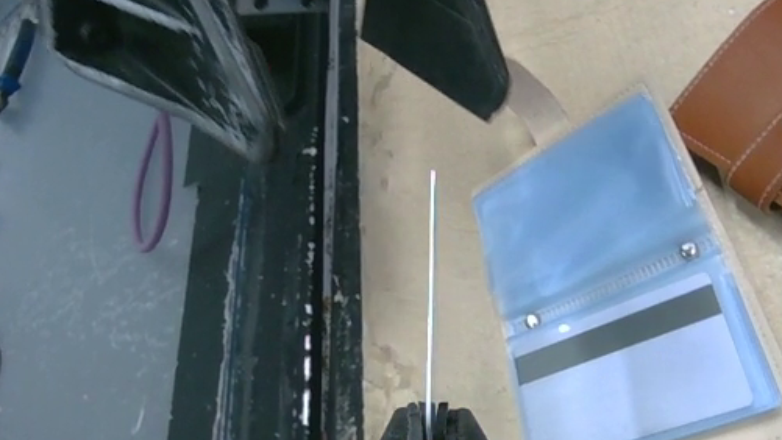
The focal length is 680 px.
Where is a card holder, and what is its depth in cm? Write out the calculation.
Pixel: (642, 367)
Endpoints: (508, 342), (723, 245)
Span in the image = sqrt((723 - 508)^2 + (342 - 245)^2) = 236 px
True span: about 9.6 cm
Depth = focal length * true span / span in the image = 680 * 9.6 / 236 = 27.7 cm
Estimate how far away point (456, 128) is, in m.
0.369
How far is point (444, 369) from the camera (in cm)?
31.9
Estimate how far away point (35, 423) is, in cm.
50.1
